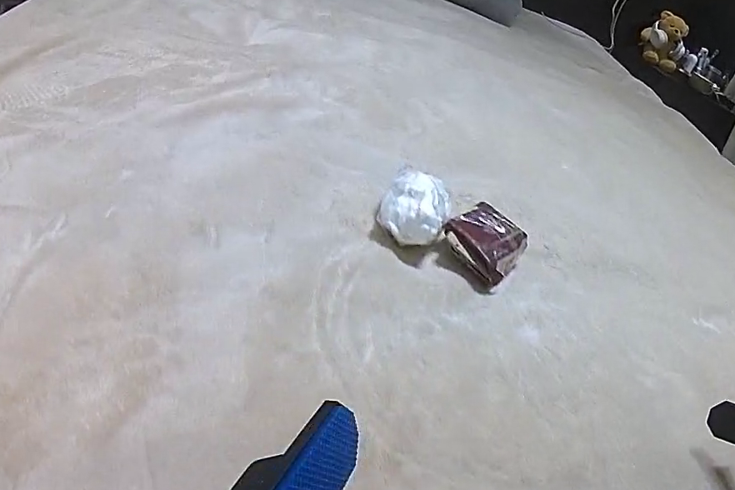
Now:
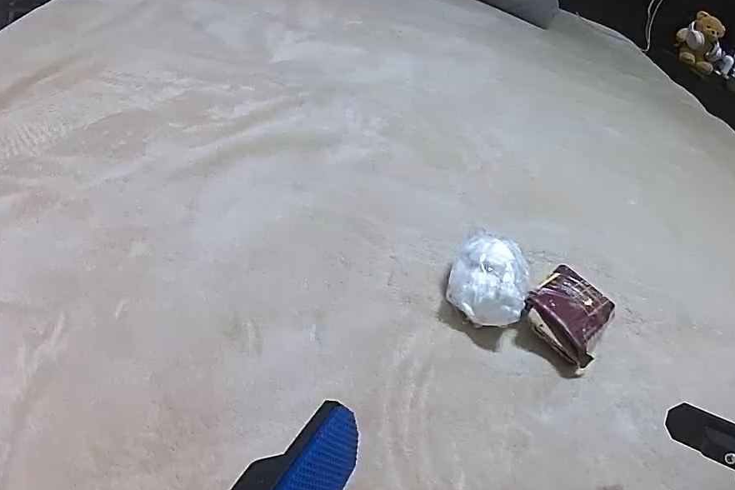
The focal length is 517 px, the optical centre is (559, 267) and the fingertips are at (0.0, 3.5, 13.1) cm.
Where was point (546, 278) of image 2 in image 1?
[465, 210]
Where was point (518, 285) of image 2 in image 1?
[436, 208]
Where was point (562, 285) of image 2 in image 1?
[479, 216]
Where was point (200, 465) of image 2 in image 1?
[160, 317]
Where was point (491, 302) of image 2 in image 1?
[412, 221]
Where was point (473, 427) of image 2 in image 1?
[388, 316]
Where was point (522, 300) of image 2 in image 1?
[439, 222]
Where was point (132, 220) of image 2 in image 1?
[123, 154]
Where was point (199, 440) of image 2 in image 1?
[162, 300]
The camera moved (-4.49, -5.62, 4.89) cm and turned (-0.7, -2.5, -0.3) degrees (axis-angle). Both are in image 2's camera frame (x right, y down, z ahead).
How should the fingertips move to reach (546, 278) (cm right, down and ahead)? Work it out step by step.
Same point in image 1: (465, 210)
Lens distortion: small
Without the rotation = (465, 210) rotated by (0.7, 2.5, 0.3) degrees = (488, 204)
Shift in y = 204 - 278 = -74 px
Pixels from centre = 204 - 267 = -63 px
Depth = (focal length × move down - pixels from centre × move ahead) / shift = (517 × (-5.62) - (-63) × 4.89) / (-74) = (-2905.54 - (-308.07)) / (-74) = -2597.47 / (-74) = 35.1 cm
Right of the camera = (x - centre x) × depth / focal length = (546 - 559) × 35.1 / 517 = -0.9 cm
Down from the camera = (y - centre y) × depth / focal length = (278 - 267) × 35.1 / 517 = 0.7 cm
Offset = (right, down, depth) - fingertips = (-0.9, 0.7, 35.1) - (0.0, 3.5, 13.1) = (-0.9, -2.8, 22.0) cm
Between the fingers? no
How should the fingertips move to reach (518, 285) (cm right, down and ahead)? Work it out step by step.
Same point in image 1: (436, 208)
Lens distortion: small
Without the rotation = (436, 208) rotated by (0.7, 2.5, 0.3) degrees = (460, 202)
Shift in y = 202 - 285 = -83 px
Pixels from centre = 202 - 267 = -65 px
Depth = (focal length × move down - pixels from centre × move ahead) / shift = (517 × (-5.62) - (-65) × 4.89) / (-83) = (-2905.54 - (-317.85)) / (-83) = -2587.69 / (-83) = 31.2 cm
Right of the camera = (x - centre x) × depth / focal length = (518 - 559) × 31.2 / 517 = -2.5 cm
Down from the camera = (y - centre y) × depth / focal length = (285 - 267) × 31.2 / 517 = 1.1 cm
Offset = (right, down, depth) - fingertips = (-2.5, 1.1, 31.2) - (0.0, 3.5, 13.1) = (-2.5, -2.4, 18.1) cm
Between the fingers? no
